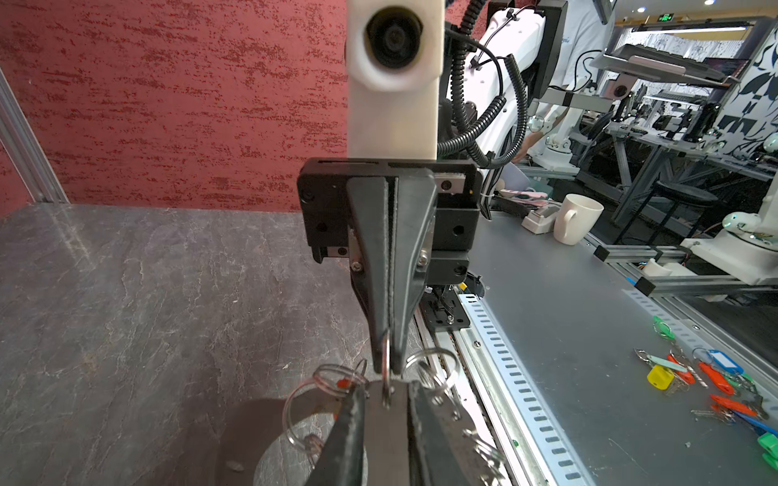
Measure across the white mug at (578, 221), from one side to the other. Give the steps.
Real span: about 8.3 cm
Edges: (558, 212), (591, 227)
Span in pixels = sqrt((591 - 558)^2 + (227 - 212)^2) = 36 px
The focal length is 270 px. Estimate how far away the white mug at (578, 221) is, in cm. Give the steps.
Depth = focal length * real span / span in pixels = 270 * 8.3 / 36 = 62.2 cm
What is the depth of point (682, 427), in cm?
34.8
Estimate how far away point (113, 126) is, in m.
0.555
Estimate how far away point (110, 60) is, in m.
0.503
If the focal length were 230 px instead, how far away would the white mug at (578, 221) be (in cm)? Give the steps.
Depth = focal length * real span / span in pixels = 230 * 8.3 / 36 = 53.0 cm
